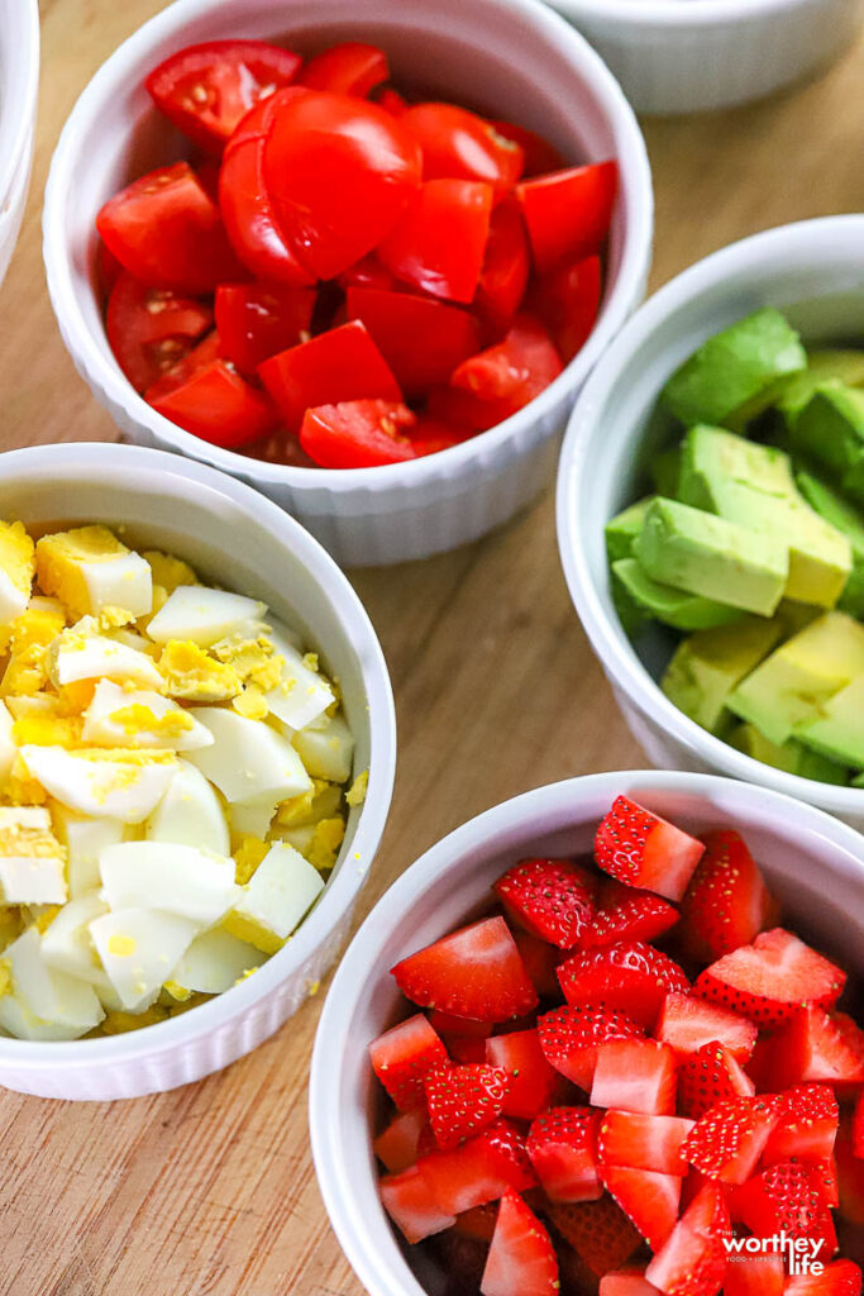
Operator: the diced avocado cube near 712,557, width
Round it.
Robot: 1 cm
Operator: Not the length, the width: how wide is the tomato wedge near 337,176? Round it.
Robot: 3 cm
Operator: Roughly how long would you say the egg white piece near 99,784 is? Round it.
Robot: 2 cm
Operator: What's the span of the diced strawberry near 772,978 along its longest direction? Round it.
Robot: 2 cm
